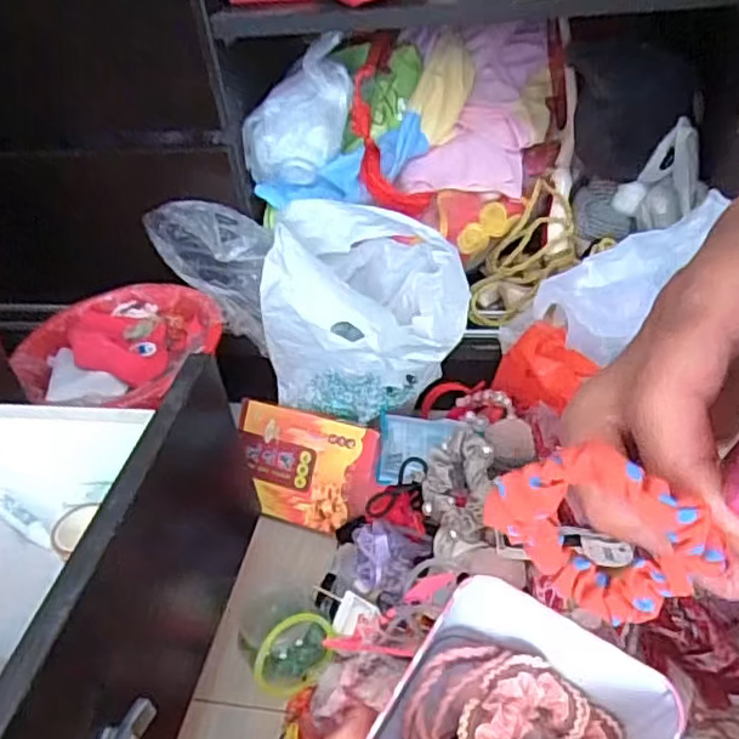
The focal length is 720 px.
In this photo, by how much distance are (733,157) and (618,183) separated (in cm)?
10.7

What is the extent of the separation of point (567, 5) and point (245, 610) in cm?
57.2

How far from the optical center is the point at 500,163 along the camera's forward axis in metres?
0.748

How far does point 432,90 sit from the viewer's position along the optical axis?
756mm

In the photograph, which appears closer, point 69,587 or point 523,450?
point 69,587

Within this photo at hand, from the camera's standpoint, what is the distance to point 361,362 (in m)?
0.633

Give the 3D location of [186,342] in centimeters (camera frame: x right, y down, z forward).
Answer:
(-17.0, -2.5, 67.0)

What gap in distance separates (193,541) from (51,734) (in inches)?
6.40

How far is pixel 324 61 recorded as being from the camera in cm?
69.2

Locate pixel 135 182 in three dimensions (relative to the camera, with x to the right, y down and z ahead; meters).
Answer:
(-0.254, -0.203, 0.790)

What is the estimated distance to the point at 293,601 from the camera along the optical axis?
586 millimetres

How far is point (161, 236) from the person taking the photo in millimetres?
733

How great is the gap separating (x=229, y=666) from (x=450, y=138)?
556 mm

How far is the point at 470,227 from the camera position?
2.359ft

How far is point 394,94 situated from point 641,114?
0.824ft

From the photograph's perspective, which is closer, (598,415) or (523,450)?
(598,415)

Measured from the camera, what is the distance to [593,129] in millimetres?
713

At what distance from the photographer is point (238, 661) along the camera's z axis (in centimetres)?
57.2

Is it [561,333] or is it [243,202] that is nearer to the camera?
[561,333]

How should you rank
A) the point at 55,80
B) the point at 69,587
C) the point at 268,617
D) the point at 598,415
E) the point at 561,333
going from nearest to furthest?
1. the point at 598,415
2. the point at 69,587
3. the point at 268,617
4. the point at 561,333
5. the point at 55,80

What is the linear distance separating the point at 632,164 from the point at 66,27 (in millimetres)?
560

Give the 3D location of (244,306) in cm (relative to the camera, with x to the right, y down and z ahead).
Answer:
(-12.5, -6.3, 72.1)

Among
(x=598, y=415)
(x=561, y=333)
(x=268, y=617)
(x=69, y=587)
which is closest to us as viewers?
(x=598, y=415)
